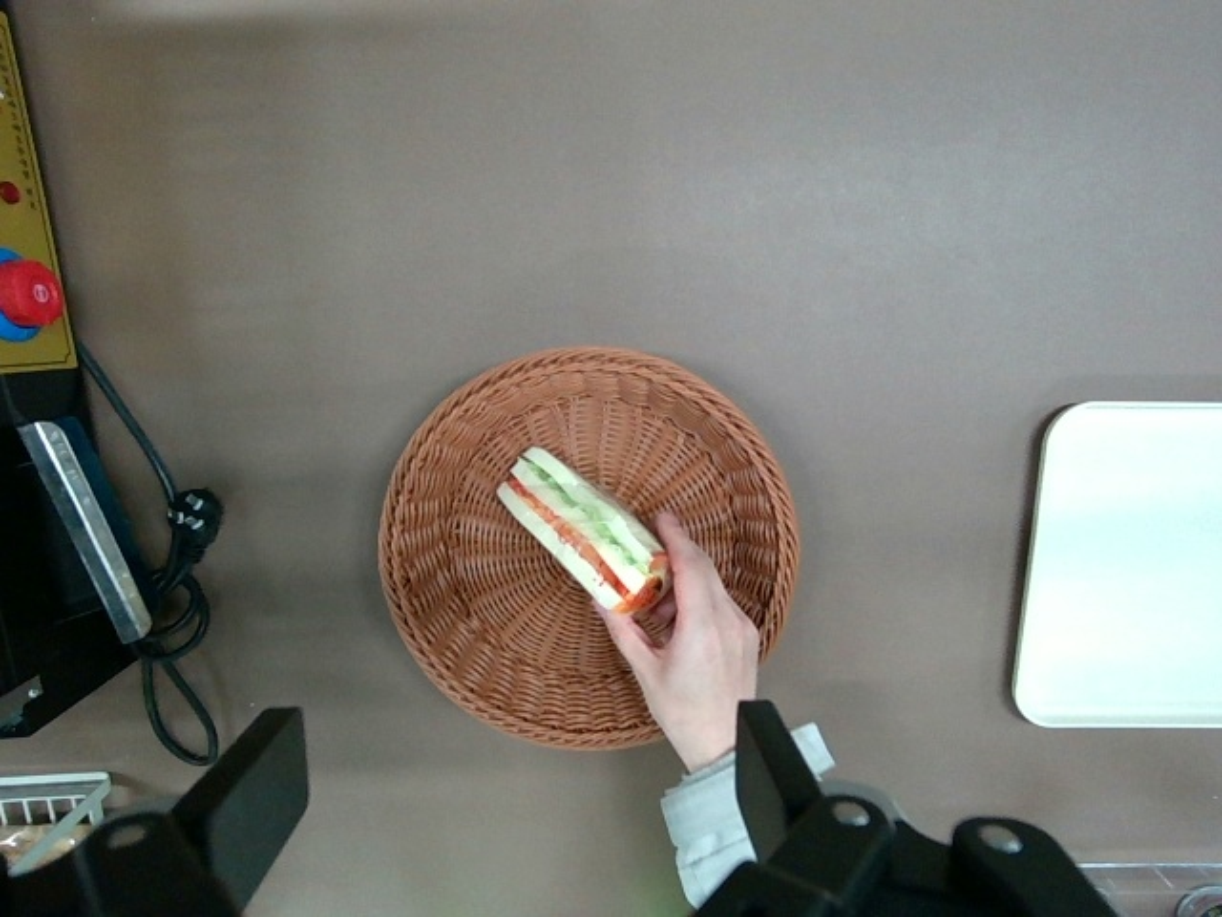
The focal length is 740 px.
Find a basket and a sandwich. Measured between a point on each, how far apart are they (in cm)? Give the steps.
Basket: pixel (478, 612), depth ≈ 56.9 cm
Sandwich: pixel (579, 526), depth ≈ 46.5 cm
Difference across the image ≈ 11.1 cm
Depth difference = 56.9 - 46.5 = 10.4 cm
Straight-line distance = √(difference across the image² + depth difference²) = √(11.1² + 10.4²) = 15.2 cm
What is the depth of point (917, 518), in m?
0.57
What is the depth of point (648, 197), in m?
0.52
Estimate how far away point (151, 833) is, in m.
0.10
